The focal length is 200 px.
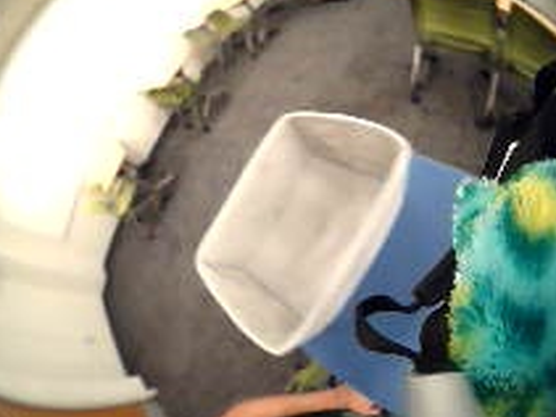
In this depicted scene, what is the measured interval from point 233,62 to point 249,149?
154.6 centimetres

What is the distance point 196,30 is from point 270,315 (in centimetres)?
305.4

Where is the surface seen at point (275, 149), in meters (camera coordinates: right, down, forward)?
(-0.003, -0.113, 0.381)

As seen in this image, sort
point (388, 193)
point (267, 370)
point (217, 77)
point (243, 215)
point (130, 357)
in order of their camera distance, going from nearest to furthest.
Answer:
point (388, 193) < point (243, 215) < point (267, 370) < point (130, 357) < point (217, 77)

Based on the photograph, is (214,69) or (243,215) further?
(214,69)

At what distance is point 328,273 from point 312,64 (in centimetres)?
188.2

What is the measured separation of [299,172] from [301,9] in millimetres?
3082

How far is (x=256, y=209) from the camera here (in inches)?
16.21

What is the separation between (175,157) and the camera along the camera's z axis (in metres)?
2.021

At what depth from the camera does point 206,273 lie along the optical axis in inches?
13.36

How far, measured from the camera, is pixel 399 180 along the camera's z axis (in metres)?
0.261

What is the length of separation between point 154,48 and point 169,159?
1459 mm

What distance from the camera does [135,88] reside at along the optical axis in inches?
69.72

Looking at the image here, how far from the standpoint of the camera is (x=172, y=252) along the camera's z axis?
5.348ft

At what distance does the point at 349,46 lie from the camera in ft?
4.918

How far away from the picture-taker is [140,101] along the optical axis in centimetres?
189.5

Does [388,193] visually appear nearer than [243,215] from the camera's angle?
Yes

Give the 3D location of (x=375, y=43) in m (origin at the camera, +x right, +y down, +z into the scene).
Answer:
(0.938, -1.402, 1.395)

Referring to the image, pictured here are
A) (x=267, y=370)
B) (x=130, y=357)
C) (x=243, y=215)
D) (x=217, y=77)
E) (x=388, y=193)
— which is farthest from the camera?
(x=217, y=77)

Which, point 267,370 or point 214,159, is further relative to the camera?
point 214,159

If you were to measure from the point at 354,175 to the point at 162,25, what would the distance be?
2939 millimetres

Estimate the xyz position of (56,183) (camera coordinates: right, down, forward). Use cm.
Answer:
(-243.2, -21.5, 142.0)

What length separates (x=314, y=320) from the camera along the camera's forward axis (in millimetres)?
264
